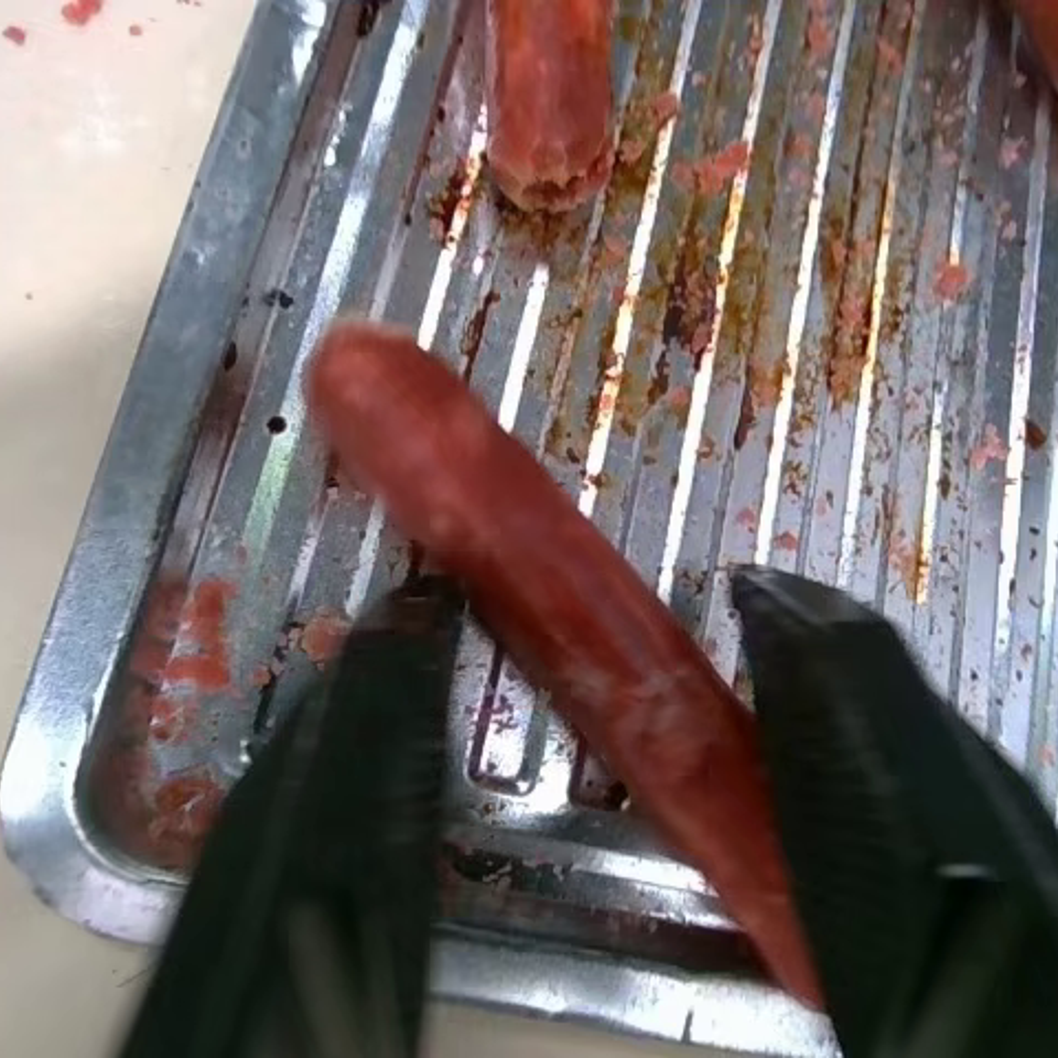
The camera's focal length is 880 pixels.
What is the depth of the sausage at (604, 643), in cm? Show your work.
Actual size ≈ 1.7 cm
Edge pixels: (545, 694), (658, 598)
Size in pixels = sqrt((658 - 545)^2 + (694 - 598)^2) = 148 px
Distance from the camera = focal length * actual size / size in pixels = 880 * 1.7 / 148 = 10.1 cm
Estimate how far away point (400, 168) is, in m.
0.117
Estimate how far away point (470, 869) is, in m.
0.100
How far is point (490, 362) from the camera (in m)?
0.115
